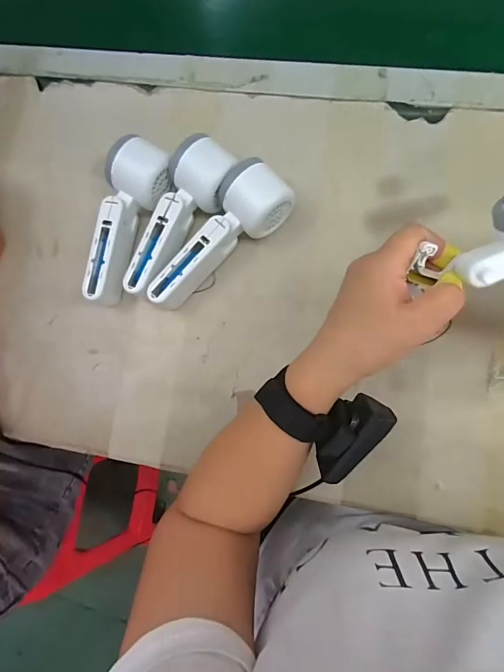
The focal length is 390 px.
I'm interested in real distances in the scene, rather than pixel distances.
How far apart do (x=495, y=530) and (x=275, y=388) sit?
24.2cm

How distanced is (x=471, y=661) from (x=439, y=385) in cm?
21.9

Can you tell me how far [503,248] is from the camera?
23.3 cm

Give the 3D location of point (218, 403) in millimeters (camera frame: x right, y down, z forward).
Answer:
(-33, 67, 383)

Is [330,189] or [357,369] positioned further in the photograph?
[330,189]

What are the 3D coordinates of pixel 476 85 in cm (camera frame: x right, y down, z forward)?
(22.7, -25.3, 39.2)

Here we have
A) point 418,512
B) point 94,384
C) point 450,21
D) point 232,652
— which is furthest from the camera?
point 450,21

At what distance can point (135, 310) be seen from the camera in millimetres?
411

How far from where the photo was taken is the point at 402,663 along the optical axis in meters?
0.19

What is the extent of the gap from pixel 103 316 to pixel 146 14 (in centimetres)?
134.5

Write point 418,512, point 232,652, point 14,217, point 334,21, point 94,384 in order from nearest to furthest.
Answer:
point 232,652 < point 418,512 < point 94,384 < point 14,217 < point 334,21

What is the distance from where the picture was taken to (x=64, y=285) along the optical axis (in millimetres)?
421

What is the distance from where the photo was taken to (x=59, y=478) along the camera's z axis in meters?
0.55

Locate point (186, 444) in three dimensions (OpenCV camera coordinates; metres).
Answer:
(-0.065, 0.107, 0.383)

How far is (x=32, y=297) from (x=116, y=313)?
0.319ft

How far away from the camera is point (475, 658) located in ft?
0.64

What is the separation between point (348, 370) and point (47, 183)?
15.84 inches

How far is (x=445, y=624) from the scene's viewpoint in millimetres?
212

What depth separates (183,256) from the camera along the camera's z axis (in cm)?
37.1

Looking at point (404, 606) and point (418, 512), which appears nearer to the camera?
point (404, 606)

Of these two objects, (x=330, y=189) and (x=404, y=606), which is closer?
(x=404, y=606)

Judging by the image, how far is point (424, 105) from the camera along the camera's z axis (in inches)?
15.78

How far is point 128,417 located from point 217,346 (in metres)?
0.12
